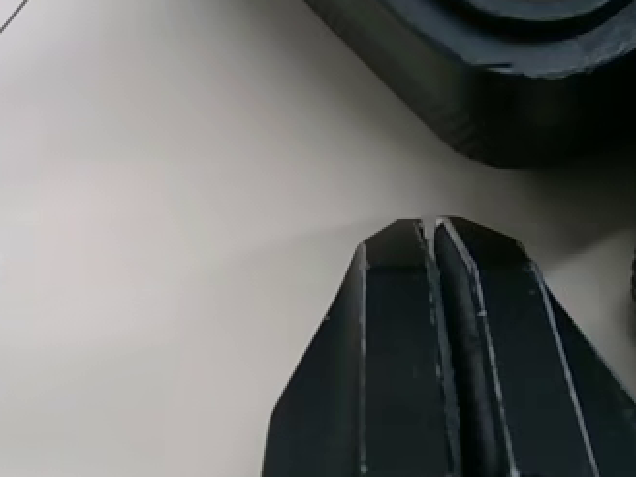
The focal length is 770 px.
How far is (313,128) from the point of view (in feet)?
0.37

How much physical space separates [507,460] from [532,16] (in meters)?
0.05

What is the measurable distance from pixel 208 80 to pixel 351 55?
0.02 meters

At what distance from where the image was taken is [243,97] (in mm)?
118

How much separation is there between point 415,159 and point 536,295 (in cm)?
4.3

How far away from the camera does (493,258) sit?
0.245ft

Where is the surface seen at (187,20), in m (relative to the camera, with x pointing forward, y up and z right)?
(0.128, 0.035, -0.021)

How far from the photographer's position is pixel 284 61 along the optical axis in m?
0.12

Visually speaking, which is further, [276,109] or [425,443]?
[276,109]

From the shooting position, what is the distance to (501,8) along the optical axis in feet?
0.26

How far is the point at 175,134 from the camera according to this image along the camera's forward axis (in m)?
0.12

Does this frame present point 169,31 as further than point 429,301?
Yes

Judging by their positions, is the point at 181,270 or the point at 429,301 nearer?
the point at 429,301

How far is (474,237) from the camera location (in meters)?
0.08

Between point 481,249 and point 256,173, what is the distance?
0.04 meters

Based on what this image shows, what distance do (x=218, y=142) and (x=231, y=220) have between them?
0.01 metres

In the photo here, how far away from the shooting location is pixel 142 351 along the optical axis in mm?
104

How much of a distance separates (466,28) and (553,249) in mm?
33

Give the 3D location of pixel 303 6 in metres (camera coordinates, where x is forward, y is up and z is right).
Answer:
(0.124, 0.037, -0.002)

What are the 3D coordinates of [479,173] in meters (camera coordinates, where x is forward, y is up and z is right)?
(0.106, 0.009, 0.023)

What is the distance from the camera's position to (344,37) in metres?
0.11
